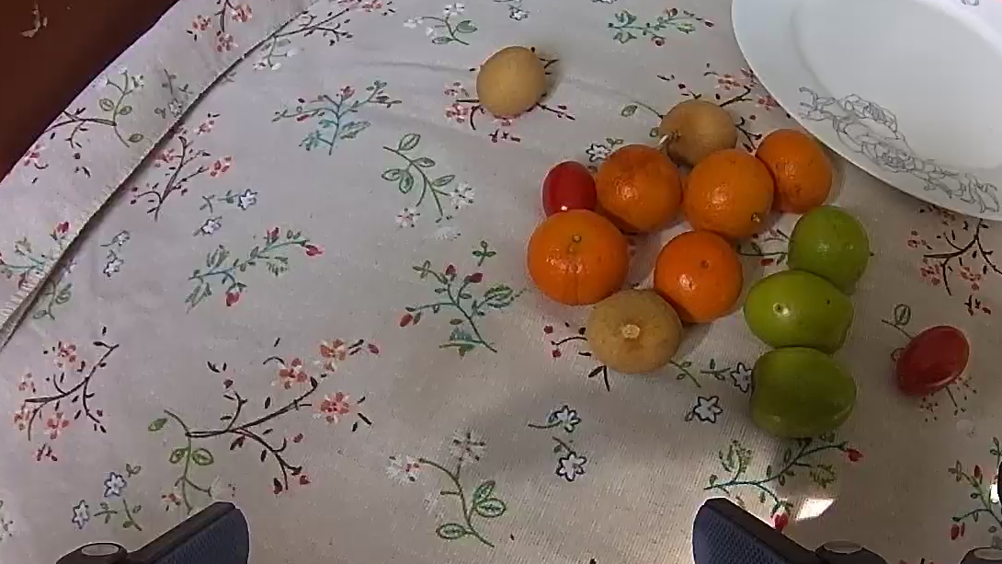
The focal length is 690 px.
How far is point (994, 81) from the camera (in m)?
0.26
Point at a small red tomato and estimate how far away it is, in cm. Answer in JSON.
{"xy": [565, 186], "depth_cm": 23.6}
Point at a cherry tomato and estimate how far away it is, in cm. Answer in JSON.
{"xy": [939, 351], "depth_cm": 19.2}
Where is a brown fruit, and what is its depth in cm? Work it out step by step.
Position in the image: (632, 331)
Edges: (586, 331), (681, 331)
Apparent size = 681 - 586 = 95 px
Physical size ~ 2.9 cm
Depth = focal length * physical size / apparent size = 690 * 2.9 / 95 = 21.1 cm
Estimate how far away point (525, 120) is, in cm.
27.6
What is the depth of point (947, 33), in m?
0.28
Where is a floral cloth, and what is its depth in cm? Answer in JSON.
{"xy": [249, 277], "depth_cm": 24.9}
